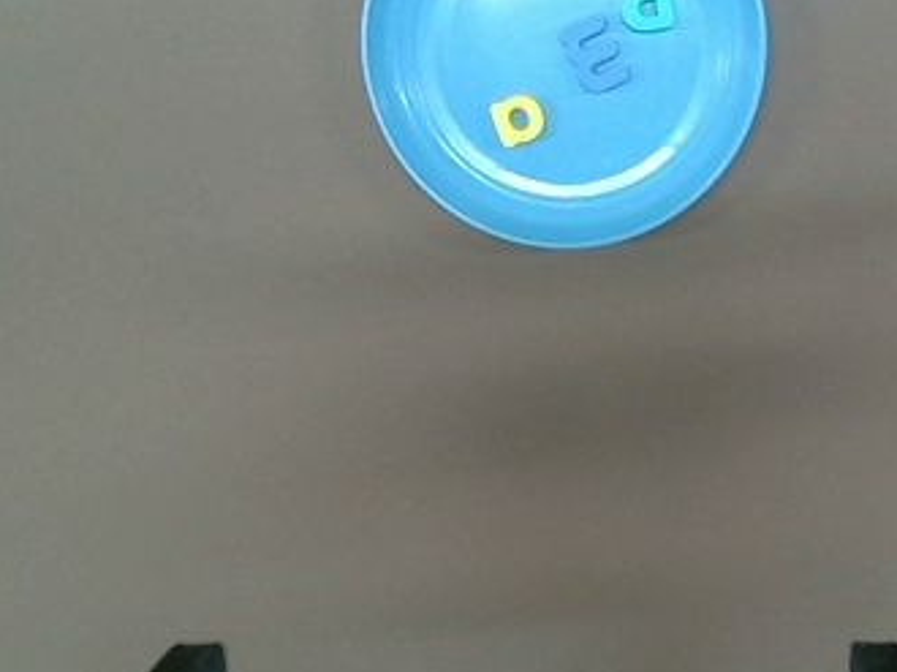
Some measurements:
wrist camera vertical offset from the tool axis to the blue plate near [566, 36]
Up 5.7 inches.
If the end effector travels 6.5 inches straight along where it's pointed, does it stop short of the blue plate?
Yes.
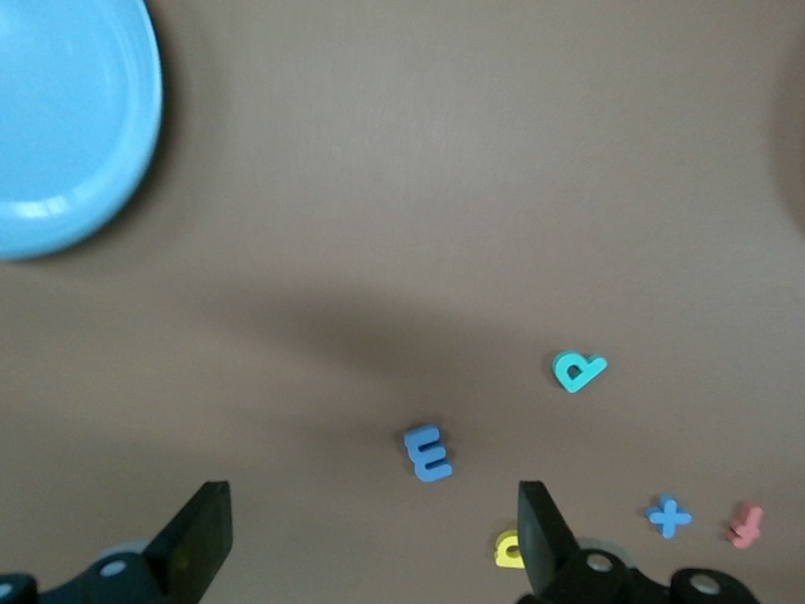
wrist camera vertical offset from the tool axis to the blue plate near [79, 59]
Up 7.5 inches.
If the end effector travels 10 inches straight along where it's pointed, does it stop short of the blue plate?
No.
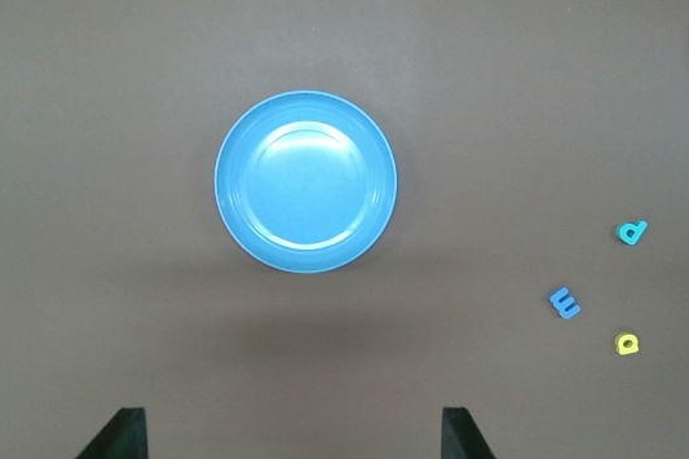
wrist camera vertical offset from the tool axis to the blue plate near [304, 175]
Up 3.4 inches.
If the end effector travels 20 inches straight along where it's pointed, does it stop short of the blue plate?
No.
